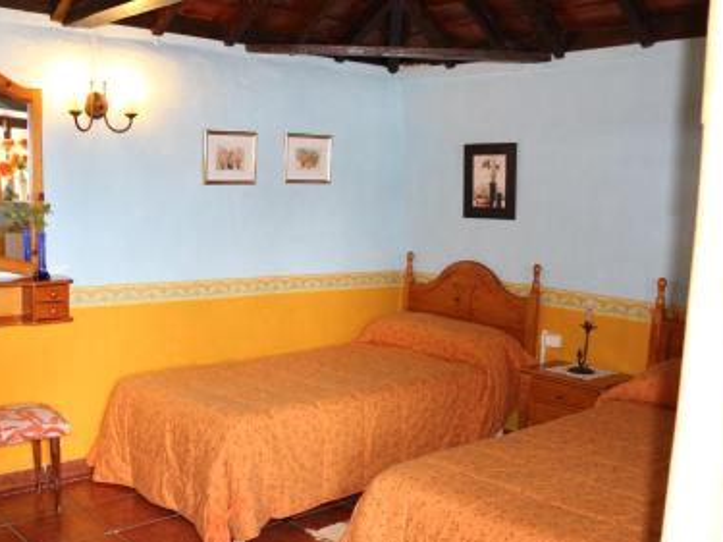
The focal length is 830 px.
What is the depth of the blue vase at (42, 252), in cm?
462.9
